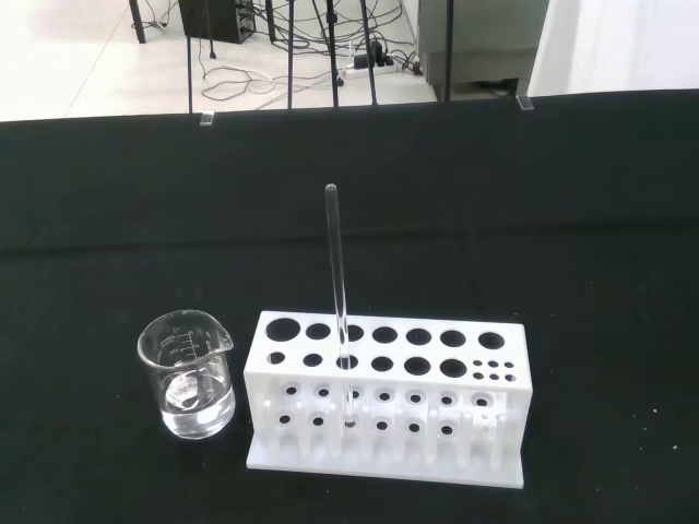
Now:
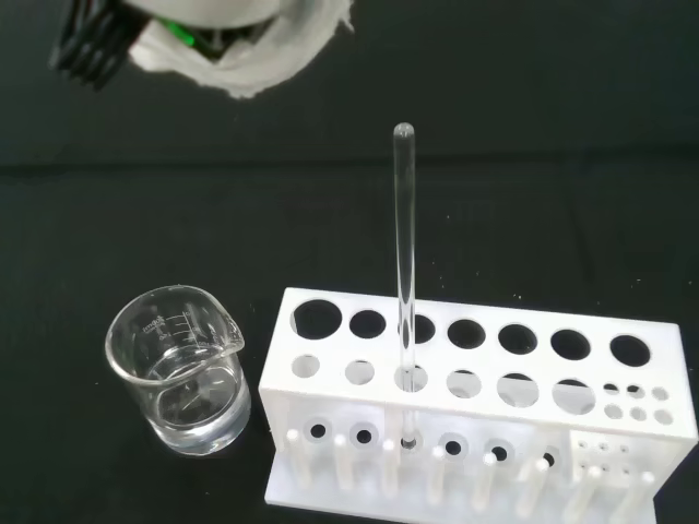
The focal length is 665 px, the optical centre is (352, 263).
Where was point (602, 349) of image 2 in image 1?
[473, 340]
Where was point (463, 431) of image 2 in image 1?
[389, 415]
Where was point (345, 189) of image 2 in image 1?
[303, 258]
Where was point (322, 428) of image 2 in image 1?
[288, 417]
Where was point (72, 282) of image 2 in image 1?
[96, 328]
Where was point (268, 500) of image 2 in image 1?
[248, 465]
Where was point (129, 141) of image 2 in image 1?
[136, 229]
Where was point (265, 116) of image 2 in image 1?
[242, 209]
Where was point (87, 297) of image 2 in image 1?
[108, 338]
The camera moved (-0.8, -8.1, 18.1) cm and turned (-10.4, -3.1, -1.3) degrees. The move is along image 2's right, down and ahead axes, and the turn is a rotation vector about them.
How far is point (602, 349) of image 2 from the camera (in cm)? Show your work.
Same point in image 1: (473, 340)
Lens distortion: small
With the camera's turn undone = (473, 340) rotated by (10.4, 3.1, 1.3) degrees = (510, 222)
Parallax in y = 222 - 349 = -127 px
Pixels from centre = 222 - 263 = -41 px
Depth = (focal length * move down - pixels from centre * move ahead) / parallax = (665 * (-8.1) - (-41) * 18.1) / (-127) = (-5386.5 - (-742.1)) / (-127) = -4644.4 / (-127) = 36.6 cm
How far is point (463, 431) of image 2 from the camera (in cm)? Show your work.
Same point in image 1: (389, 415)
Lens distortion: small
With the camera's turn undone = (389, 415) rotated by (10.4, 3.1, 1.3) degrees = (422, 293)
Parallax in y = 293 - 431 = -138 px
Pixels from centre = 293 - 263 = 30 px
Depth = (focal length * move down - pixels from centre * move ahead) / parallax = (665 * (-8.1) - 30 * 18.1) / (-138) = (-5386.5 - 543) / (-138) = -5929.5 / (-138) = 43.0 cm
